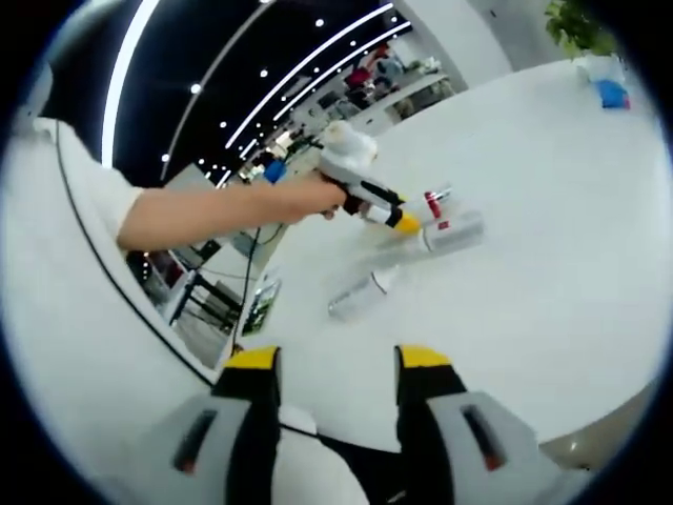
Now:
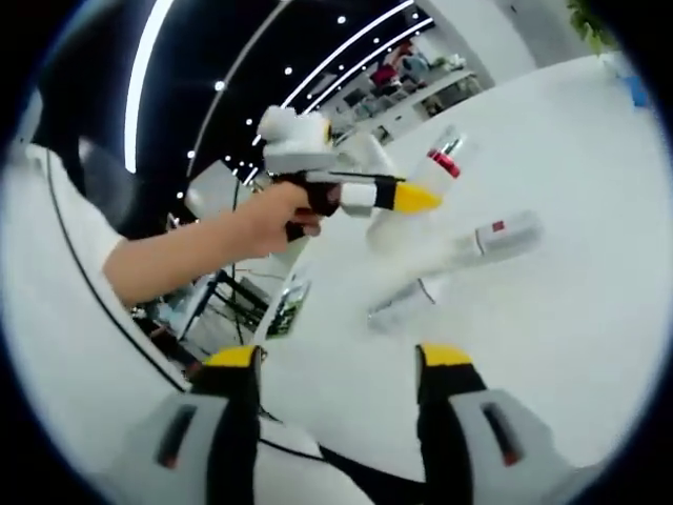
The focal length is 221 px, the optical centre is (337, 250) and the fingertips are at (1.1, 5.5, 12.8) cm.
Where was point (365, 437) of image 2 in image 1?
[332, 415]
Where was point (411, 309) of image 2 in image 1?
[366, 300]
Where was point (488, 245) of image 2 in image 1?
[435, 242]
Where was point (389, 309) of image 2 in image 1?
[347, 301]
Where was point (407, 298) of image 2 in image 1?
[362, 290]
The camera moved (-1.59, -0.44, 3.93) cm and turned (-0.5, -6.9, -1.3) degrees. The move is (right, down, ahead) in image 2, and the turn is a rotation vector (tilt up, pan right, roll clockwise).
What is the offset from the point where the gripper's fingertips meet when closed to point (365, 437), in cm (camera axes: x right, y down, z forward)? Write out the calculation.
In image 1: (332, 415)
Lens distortion: too large to triangulate
Estimated depth ≈ 16.8 cm
Right of the camera ≈ 2.9 cm
Down from the camera ≈ 19.5 cm
Offset = (right, down, depth) - fingertips = (2.9, 19.5, 16.8) - (1.1, 5.5, 12.8) = (1.8, 14.0, 4.0) cm
Between the fingers? no
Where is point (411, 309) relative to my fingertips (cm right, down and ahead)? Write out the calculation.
In image 1: (366, 300)
Lens distortion: too large to triangulate
Estimated depth ≈ 24.5 cm
Right of the camera ≈ 8.7 cm
Down from the camera ≈ 7.0 cm
Offset = (right, down, depth) - fingertips = (8.7, 7.0, 24.5) - (1.1, 5.5, 12.8) = (7.6, 1.5, 11.7) cm
Between the fingers? no
